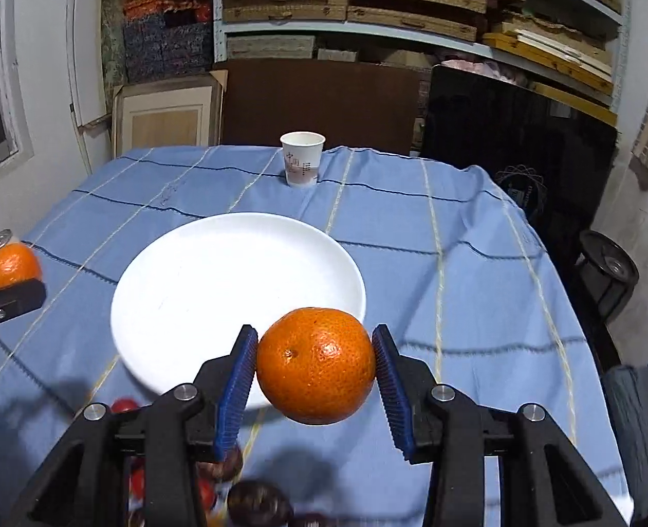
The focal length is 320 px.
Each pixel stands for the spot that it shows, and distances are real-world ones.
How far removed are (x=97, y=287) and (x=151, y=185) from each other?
0.273 m

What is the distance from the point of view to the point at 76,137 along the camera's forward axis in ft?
3.634

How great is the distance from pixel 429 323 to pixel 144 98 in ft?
5.162

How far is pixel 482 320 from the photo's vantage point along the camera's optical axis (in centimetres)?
32.4

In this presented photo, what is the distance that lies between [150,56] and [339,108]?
1042 millimetres

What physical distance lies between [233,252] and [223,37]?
1.266 metres

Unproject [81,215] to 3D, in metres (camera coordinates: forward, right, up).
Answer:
(0.437, -0.430, 0.082)

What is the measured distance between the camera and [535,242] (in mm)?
424

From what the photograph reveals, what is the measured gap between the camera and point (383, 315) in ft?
1.085

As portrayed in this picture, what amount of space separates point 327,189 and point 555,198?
1270 millimetres

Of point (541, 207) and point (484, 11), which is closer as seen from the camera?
point (484, 11)

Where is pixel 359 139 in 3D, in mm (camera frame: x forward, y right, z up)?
(1268, 153, 523)

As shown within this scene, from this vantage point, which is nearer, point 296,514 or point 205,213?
point 296,514

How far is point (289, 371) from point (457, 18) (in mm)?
1433

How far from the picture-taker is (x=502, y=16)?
926 mm

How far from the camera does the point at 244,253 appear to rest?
37.8 centimetres

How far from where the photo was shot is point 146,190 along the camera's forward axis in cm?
51.2

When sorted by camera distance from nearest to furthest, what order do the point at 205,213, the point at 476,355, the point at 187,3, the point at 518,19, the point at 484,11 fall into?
the point at 476,355 → the point at 205,213 → the point at 484,11 → the point at 518,19 → the point at 187,3

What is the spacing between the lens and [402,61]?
3.654 ft

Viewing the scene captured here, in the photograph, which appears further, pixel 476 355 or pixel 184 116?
pixel 184 116

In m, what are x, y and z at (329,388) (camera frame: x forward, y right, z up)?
(0.094, 0.002, -0.039)

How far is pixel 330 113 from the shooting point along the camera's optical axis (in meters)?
1.222

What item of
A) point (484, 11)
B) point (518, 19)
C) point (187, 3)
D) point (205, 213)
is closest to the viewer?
point (205, 213)
